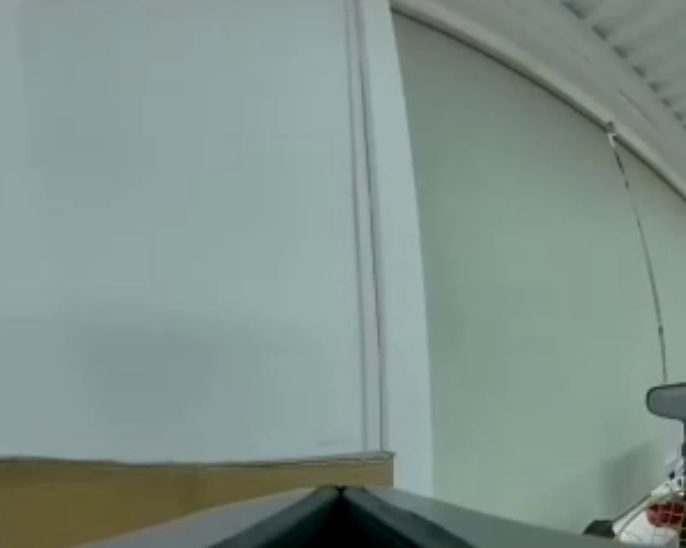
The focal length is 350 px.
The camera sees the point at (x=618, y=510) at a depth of 106.0 centimetres.
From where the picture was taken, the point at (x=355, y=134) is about 74.4 centimetres away.
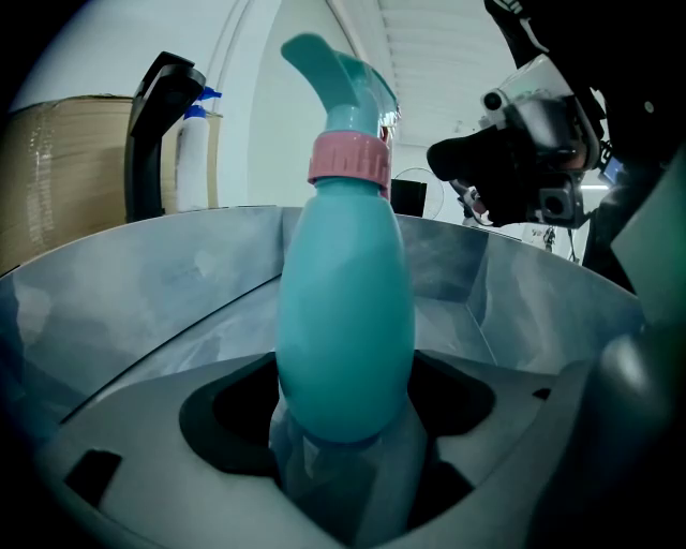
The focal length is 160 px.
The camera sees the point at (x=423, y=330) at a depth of 18.2 centimetres.
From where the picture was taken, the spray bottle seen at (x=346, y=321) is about 5.2 centimetres away.
